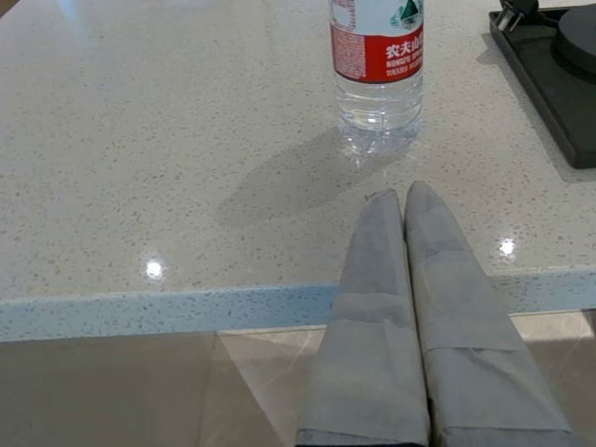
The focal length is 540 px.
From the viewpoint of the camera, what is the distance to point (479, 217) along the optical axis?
0.345 meters

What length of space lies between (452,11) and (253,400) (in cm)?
104.5

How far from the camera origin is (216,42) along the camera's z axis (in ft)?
1.910

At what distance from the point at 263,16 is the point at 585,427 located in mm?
1076

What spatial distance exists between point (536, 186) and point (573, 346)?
108.4 cm

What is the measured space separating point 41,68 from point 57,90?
2.22 inches

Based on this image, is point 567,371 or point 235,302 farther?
point 567,371

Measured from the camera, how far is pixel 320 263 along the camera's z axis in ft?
1.088

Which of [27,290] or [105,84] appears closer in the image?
[27,290]

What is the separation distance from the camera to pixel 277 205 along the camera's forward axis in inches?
14.84

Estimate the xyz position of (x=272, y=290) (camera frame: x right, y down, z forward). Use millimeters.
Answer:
(-14, 40, 324)

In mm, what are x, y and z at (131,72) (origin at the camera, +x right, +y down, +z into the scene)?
(-159, -146, 548)

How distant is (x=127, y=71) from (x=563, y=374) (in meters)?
1.151

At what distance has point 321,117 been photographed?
453 mm

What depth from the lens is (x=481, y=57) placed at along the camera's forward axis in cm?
50.6

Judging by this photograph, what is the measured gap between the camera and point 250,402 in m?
1.336

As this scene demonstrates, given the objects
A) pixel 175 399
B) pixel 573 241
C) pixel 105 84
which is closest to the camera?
pixel 573 241

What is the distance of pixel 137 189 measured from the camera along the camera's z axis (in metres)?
0.408

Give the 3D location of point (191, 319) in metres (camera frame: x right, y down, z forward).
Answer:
(-0.064, 0.059, 0.342)

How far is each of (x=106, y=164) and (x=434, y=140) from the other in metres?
0.253

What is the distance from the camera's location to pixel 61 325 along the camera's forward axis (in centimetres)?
35.7

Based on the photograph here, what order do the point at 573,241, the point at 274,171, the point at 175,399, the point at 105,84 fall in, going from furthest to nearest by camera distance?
the point at 175,399 → the point at 105,84 → the point at 274,171 → the point at 573,241

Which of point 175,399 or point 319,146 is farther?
point 175,399
